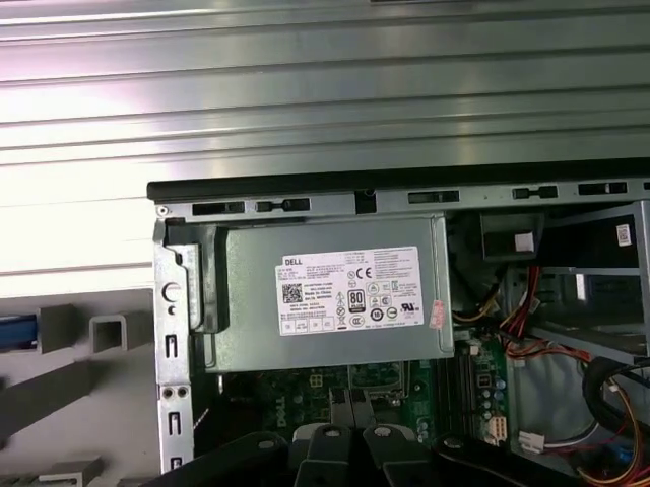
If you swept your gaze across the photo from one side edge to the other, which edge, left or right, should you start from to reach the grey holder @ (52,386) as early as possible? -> Left
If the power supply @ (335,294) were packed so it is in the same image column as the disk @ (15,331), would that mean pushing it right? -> No
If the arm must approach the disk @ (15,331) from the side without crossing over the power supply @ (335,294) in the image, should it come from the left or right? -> Left
